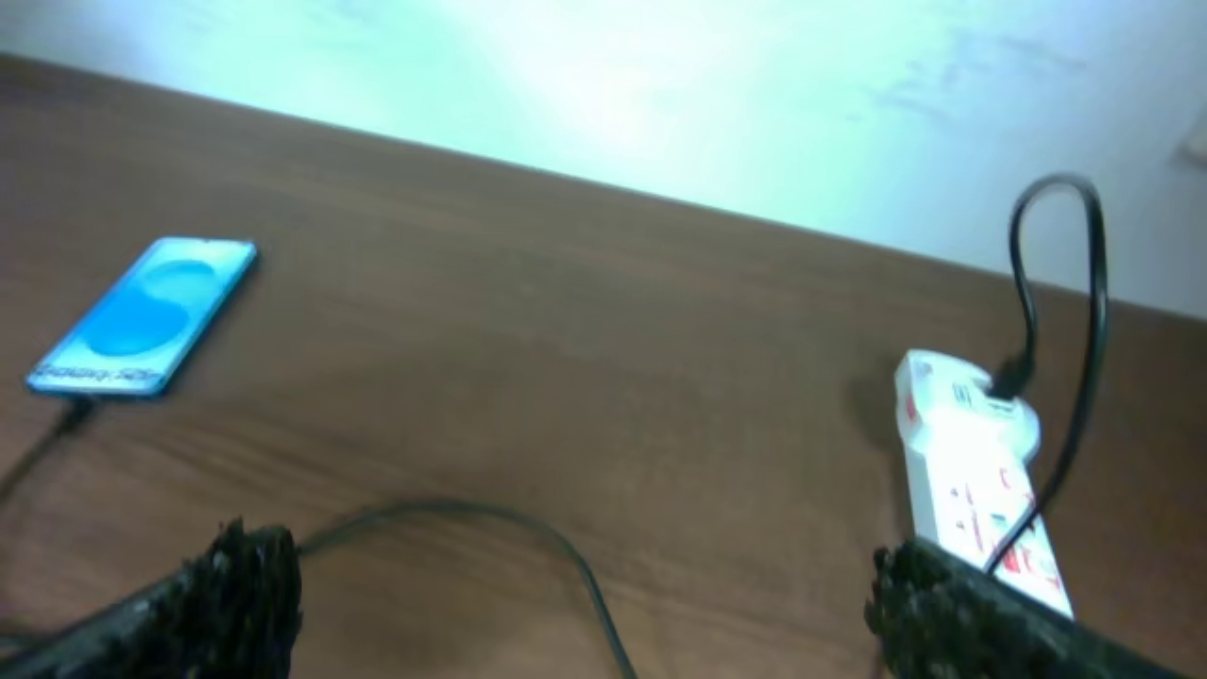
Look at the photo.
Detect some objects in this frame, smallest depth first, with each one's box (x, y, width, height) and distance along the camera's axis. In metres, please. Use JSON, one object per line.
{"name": "black cable", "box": [296, 500, 341, 179], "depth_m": 0.309}
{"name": "black cable", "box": [0, 398, 96, 111], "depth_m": 0.347}
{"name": "white power strip", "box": [896, 351, 177, 268], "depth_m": 0.349}
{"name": "blue smartphone", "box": [26, 238, 230, 158], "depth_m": 0.380}

